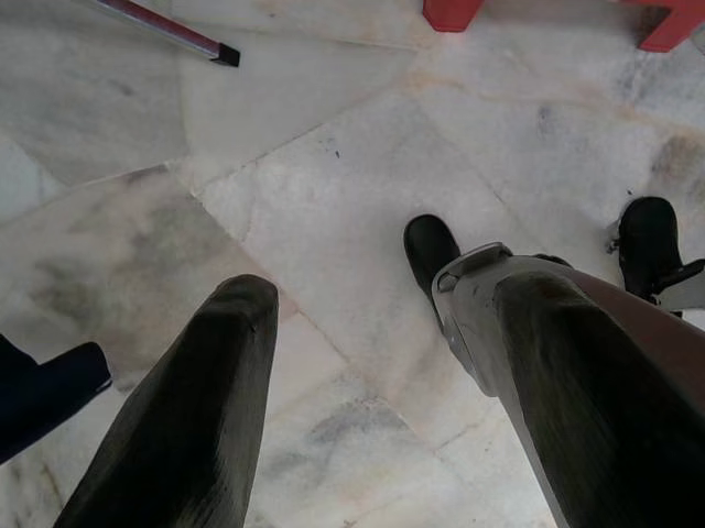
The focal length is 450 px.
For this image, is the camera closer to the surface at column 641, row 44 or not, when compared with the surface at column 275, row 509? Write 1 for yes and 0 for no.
1
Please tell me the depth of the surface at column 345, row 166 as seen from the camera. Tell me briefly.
631 millimetres.
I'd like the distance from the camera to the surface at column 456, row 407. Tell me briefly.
The depth is 665 millimetres.
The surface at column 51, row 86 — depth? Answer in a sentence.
The camera is 644 millimetres from the surface at column 51, row 86.
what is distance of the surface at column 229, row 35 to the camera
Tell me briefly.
That's 617 millimetres.
